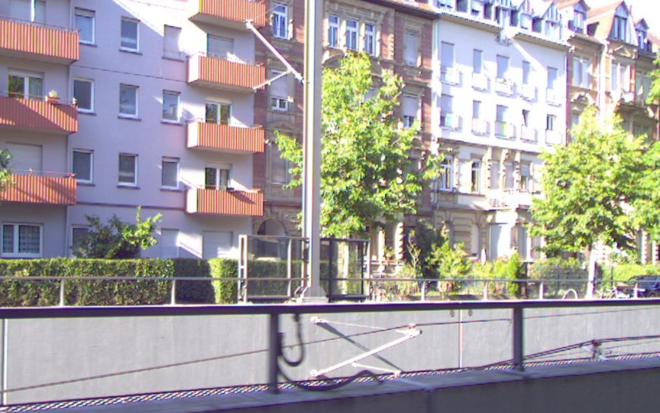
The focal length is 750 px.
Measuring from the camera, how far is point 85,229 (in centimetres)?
3082

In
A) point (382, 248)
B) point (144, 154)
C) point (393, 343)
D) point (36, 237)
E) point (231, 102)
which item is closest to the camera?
point (393, 343)

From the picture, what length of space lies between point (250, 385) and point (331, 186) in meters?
13.5

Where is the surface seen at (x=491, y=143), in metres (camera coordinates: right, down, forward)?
(9.44, -3.61, 48.90)

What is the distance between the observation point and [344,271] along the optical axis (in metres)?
15.0

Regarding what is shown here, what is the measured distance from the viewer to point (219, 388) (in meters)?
12.8

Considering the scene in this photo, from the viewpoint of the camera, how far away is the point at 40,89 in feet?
96.7

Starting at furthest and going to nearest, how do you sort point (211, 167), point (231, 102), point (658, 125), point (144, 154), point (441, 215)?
point (658, 125), point (441, 215), point (211, 167), point (231, 102), point (144, 154)

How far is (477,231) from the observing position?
157 feet

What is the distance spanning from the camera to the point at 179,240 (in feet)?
111

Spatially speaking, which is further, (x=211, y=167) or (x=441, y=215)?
(x=441, y=215)

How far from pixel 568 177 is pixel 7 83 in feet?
85.8

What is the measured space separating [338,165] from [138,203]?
942 cm

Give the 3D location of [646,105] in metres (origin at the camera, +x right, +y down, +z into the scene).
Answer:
(22.20, -6.79, 60.57)

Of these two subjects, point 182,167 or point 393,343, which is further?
point 182,167

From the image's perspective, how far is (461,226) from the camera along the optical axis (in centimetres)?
4675

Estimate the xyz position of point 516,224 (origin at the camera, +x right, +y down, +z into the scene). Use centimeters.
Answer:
(1062, 109, 4749)

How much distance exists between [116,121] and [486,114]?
81.8ft

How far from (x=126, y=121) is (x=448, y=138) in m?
20.8

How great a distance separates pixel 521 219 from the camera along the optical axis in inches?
1882

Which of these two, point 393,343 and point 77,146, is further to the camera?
point 77,146

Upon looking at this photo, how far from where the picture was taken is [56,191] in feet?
94.5

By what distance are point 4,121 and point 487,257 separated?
25.0 meters
